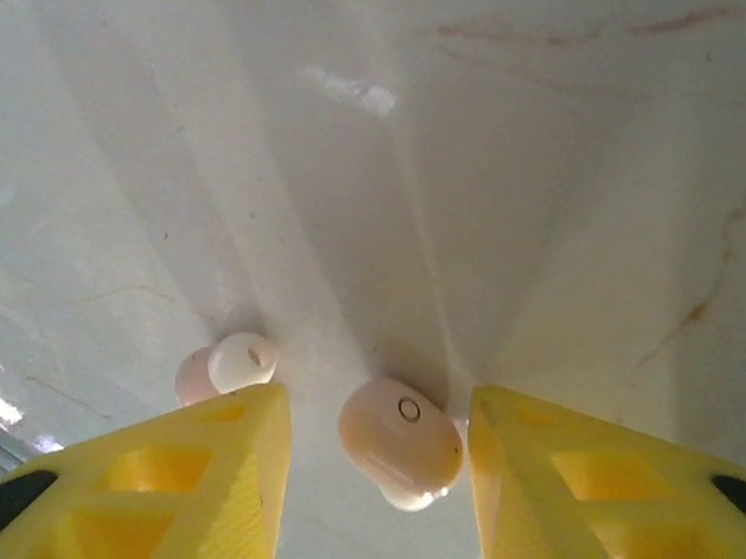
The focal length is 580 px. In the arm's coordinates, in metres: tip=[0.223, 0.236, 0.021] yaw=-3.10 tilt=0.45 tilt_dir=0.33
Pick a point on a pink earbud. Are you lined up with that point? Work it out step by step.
Pink earbud: pixel (403, 443)
Going straight down, the gripper lands at: (379, 412)
Gap right in the picture ≈ 0.006 m
Gap up in the picture ≈ 0.003 m
Picture right, in the arm's axes = (cos(yaw), sin(yaw)) = (cos(-3.10), sin(-3.10)) = (-0.999, -0.042)
Picture up, in the arm's axes = (-sin(yaw), cos(yaw)) = (0.042, -0.999)
Move = gap right * picture right + gap up * picture up = 0.006 * (-0.999, -0.042) + 0.003 * (0.042, -0.999) = (-0.006, -0.003) m
Target = tip + move = (0.223, 0.236) + (-0.006, -0.003) = (0.217, 0.233) m
Distance to move = sqrt((-0.006)^2 + (-0.003)^2) = 0.007 m
Lined up (within 0.02 m)? 0.007 < 0.02, so yes
